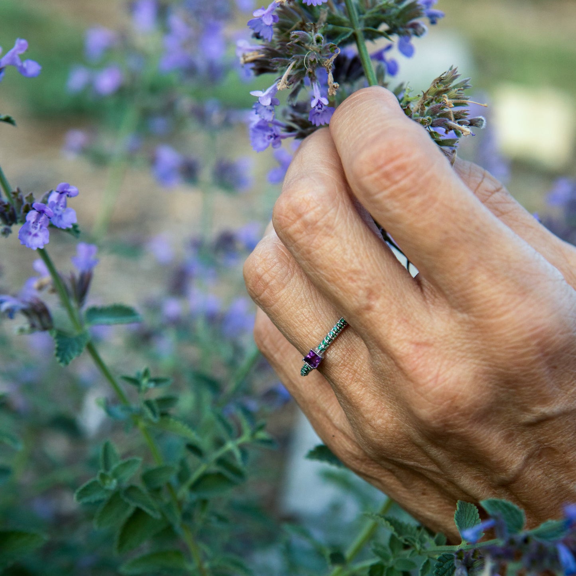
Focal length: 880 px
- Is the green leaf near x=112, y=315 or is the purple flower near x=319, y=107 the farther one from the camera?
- Comparing the purple flower near x=319, y=107 and the green leaf near x=112, y=315, the more distant object is the green leaf.
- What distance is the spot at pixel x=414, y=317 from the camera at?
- The spot at pixel x=414, y=317 is at a depth of 23.4 centimetres.
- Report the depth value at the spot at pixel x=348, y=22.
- The spot at pixel x=348, y=22 is at a depth of 26.1 centimetres.
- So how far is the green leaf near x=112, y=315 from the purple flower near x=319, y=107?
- The segment joining the green leaf near x=112, y=315 and the purple flower near x=319, y=107 has a length of 10.1 centimetres.
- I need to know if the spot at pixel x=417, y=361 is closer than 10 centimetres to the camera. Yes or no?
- No.
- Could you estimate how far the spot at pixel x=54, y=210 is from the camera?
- The spot at pixel x=54, y=210 appears at a camera distance of 26.1 centimetres.
